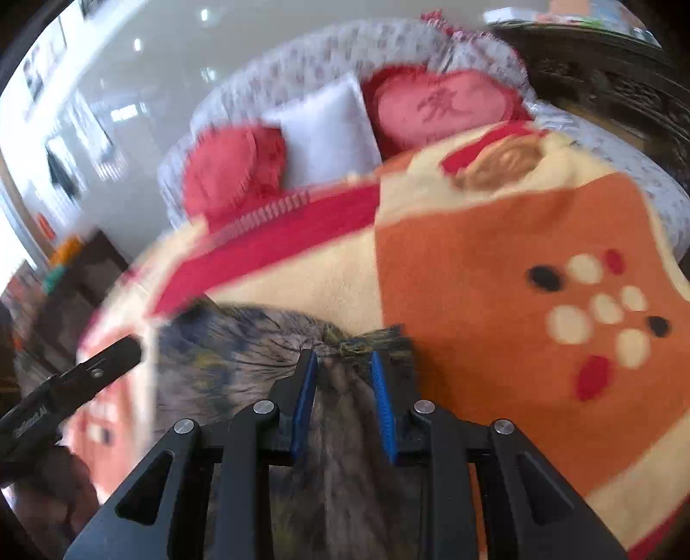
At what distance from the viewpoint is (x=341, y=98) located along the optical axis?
1.737 ft

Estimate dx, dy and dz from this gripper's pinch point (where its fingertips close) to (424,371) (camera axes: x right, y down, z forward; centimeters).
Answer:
(4.1, 0.8, 0.5)

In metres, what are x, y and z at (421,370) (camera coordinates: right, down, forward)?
(0.041, 0.044, 0.135)

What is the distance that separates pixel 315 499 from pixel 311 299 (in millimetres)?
127

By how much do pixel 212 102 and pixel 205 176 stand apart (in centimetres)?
32.1

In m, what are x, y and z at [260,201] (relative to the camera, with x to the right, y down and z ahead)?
(-0.135, -0.139, 0.387)

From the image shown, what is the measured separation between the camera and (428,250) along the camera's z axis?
6.75 inches

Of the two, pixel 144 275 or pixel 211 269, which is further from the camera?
pixel 144 275

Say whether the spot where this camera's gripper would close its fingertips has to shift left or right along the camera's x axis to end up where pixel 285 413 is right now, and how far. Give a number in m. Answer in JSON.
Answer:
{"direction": "left", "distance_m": 0.020}

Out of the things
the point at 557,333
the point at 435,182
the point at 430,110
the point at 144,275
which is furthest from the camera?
the point at 430,110

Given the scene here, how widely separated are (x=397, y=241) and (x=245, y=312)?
119 mm

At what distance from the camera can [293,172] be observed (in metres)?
0.546

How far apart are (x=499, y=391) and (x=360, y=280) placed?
4.38 inches

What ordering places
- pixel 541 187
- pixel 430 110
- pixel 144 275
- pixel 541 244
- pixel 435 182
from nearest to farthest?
1. pixel 541 244
2. pixel 541 187
3. pixel 435 182
4. pixel 144 275
5. pixel 430 110

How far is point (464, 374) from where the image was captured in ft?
0.415

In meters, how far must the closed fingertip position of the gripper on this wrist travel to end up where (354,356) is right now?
0.006

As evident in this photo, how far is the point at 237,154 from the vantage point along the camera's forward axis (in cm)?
51.4

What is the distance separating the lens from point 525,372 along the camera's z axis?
4.49 inches

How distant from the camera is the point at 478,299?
14.4 centimetres

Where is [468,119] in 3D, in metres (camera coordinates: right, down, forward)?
(0.265, -0.367, 0.440)

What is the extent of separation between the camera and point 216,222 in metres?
0.391

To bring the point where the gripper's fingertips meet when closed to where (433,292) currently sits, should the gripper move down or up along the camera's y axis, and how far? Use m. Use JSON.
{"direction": "up", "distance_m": 0.034}

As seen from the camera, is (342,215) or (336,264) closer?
(336,264)

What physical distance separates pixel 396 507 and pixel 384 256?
151 millimetres

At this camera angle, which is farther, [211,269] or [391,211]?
[211,269]

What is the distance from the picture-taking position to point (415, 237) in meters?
0.181

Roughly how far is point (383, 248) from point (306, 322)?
74 millimetres
